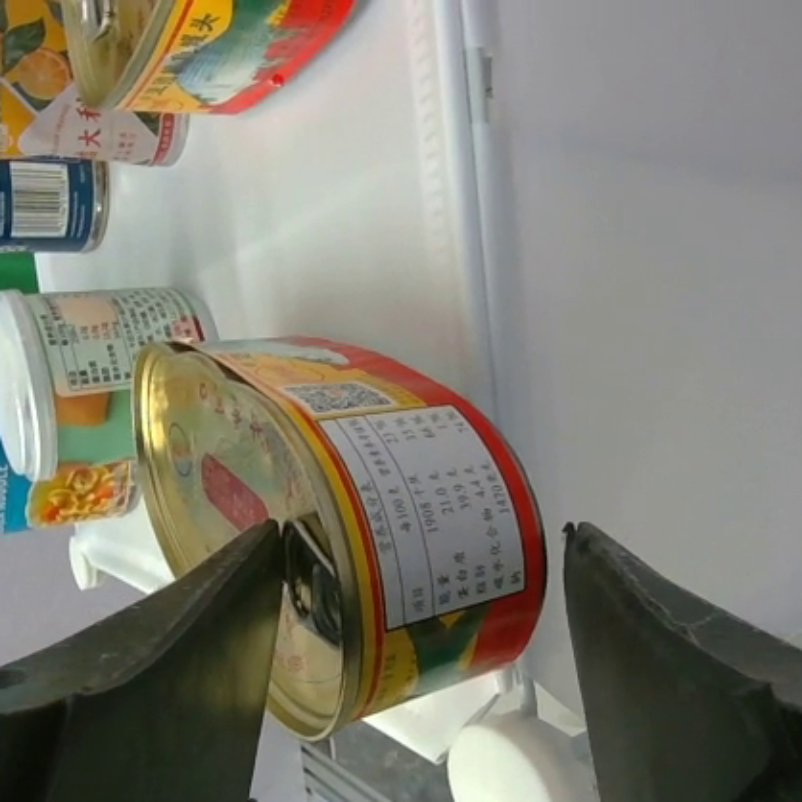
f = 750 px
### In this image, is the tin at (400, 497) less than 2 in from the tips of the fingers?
Yes

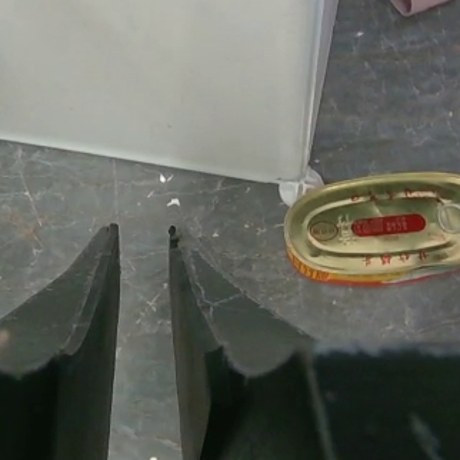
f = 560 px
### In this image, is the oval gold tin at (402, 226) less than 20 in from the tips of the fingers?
Yes

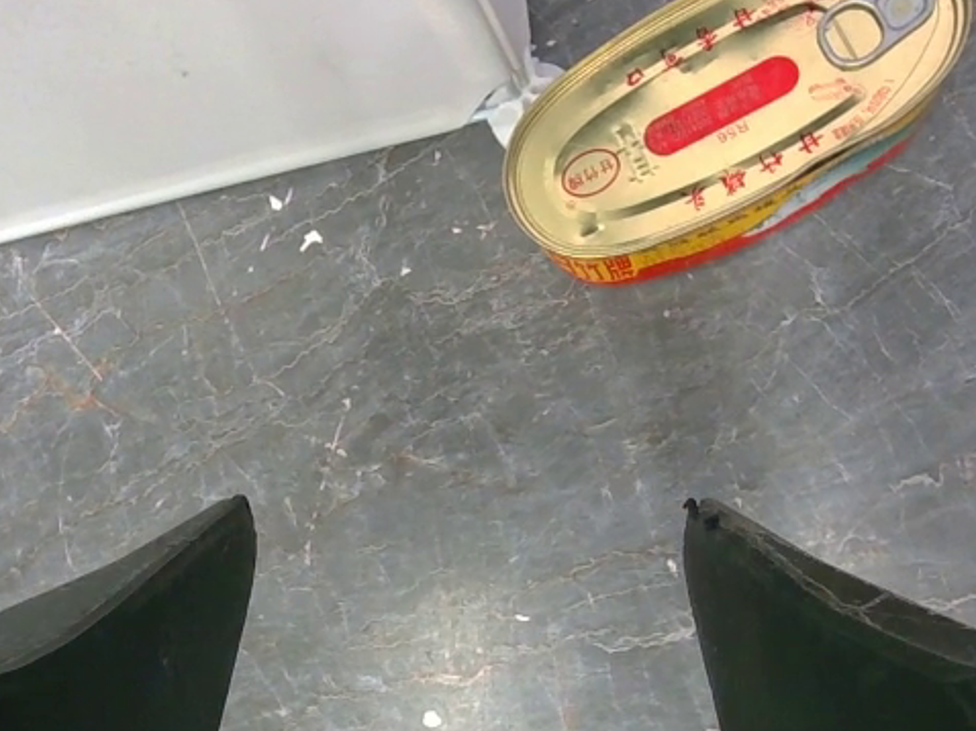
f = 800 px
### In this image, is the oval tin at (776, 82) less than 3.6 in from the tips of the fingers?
No

